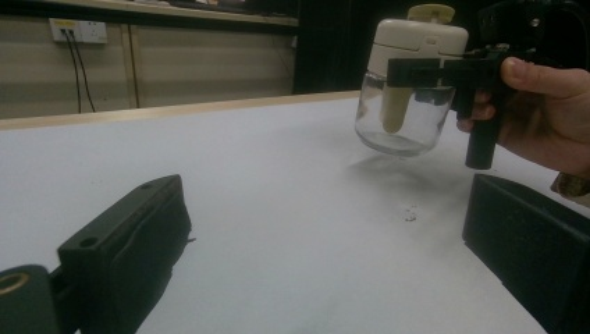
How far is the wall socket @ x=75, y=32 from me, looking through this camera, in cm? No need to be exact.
111 cm.
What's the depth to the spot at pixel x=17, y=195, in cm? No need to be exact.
23 cm.
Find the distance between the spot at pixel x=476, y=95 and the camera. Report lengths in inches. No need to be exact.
10 in.
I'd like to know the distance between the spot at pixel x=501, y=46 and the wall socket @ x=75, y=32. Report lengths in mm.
1374 mm.
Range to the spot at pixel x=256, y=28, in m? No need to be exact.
1.53 m.
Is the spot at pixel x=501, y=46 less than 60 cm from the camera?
Yes.
